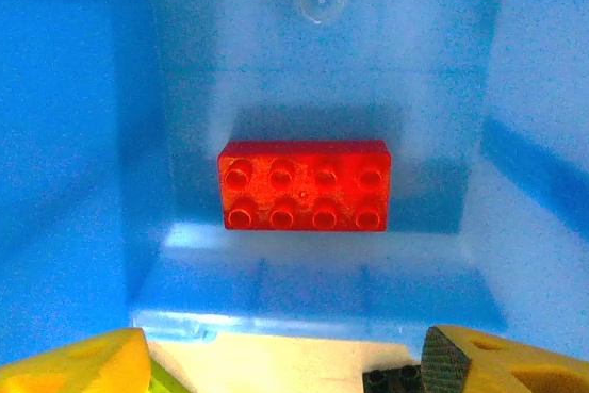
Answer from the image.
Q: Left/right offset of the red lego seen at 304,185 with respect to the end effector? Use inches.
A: right by 0.3in
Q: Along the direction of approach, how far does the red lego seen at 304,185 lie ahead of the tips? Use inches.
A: 2.9in
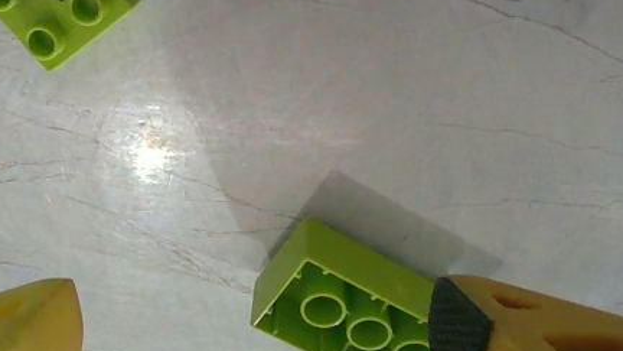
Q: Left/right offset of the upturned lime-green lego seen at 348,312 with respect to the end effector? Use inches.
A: right by 1.1in
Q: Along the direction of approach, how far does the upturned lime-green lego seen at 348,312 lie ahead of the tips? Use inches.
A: 2.1in
